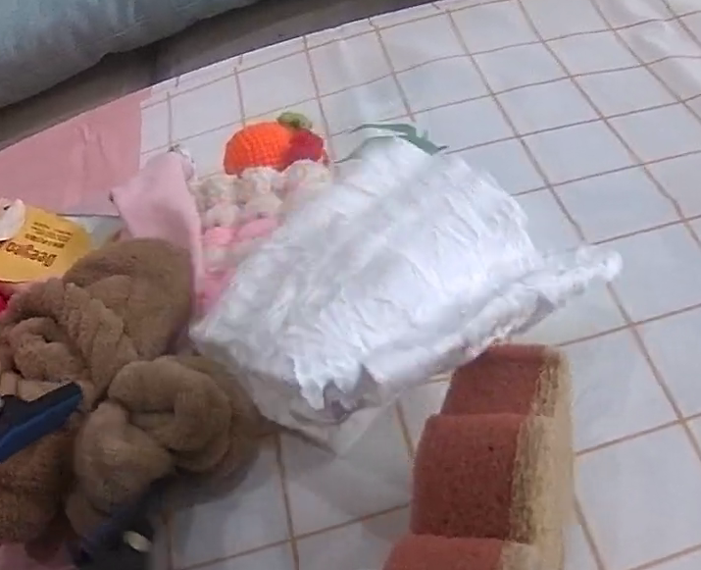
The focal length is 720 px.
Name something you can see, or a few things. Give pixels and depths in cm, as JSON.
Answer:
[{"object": "yellow packet", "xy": [30, 245], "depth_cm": 35.5}, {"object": "orange crocheted fruit", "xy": [267, 147], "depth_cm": 37.2}, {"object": "white crumpled diaper", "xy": [394, 275], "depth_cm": 17.9}]

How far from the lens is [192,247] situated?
0.319m

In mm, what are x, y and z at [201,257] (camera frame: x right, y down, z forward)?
(-66, -13, 320)

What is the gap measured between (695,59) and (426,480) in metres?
0.383

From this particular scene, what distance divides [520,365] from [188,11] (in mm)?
508

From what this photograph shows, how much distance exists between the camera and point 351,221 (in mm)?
191

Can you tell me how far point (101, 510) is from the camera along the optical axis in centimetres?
23.5

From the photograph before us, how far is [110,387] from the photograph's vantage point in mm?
255

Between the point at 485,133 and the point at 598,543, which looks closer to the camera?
the point at 598,543

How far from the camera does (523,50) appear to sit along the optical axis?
45.4cm

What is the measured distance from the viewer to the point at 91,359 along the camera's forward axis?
0.264m

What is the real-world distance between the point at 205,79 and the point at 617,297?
340 millimetres

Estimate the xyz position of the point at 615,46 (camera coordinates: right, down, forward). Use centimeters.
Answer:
(16.5, -16.1, 44.2)

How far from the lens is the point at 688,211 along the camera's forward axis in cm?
32.1

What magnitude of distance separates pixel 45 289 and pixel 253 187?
108 mm

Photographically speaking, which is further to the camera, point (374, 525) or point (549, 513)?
point (374, 525)

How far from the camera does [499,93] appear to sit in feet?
1.390

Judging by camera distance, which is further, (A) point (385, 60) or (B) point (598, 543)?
(A) point (385, 60)
